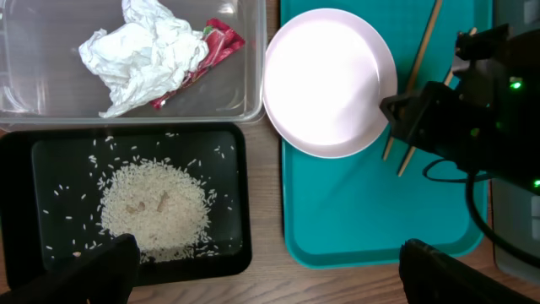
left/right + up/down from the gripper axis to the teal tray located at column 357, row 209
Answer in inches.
4.8 inches right, 6.7 inches down

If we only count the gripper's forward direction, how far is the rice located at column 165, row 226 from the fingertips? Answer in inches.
roughly 8.1 inches

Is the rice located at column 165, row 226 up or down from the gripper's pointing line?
down

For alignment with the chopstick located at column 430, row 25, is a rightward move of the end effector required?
yes

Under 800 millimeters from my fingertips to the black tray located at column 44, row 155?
yes

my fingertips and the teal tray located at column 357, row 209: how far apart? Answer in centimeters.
roughly 32.2 centimeters

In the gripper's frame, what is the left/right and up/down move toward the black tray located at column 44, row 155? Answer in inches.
10.9 inches left, 3.0 inches down

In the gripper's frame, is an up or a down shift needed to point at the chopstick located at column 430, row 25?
up

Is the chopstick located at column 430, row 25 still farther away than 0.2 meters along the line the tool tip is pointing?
yes

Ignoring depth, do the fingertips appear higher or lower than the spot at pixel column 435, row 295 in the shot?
higher

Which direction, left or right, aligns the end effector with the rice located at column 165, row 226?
left

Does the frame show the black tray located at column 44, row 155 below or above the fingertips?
above

